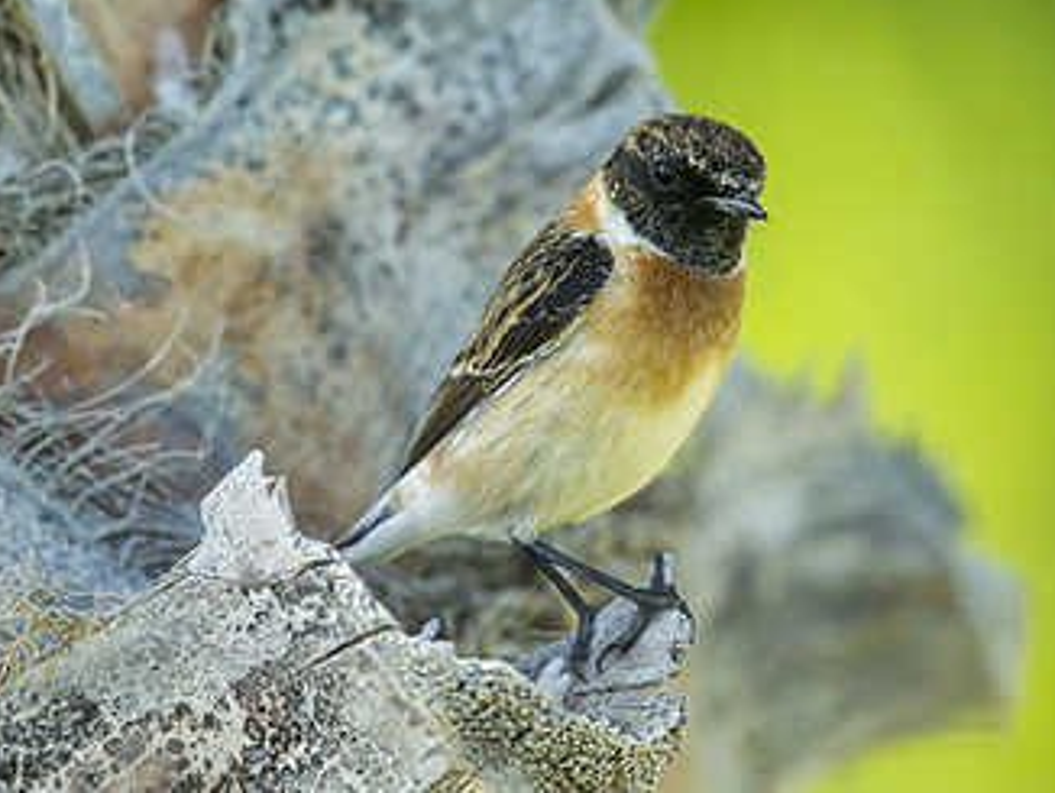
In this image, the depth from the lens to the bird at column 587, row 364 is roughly 55.9 cm.
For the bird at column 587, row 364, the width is 4.4 cm.
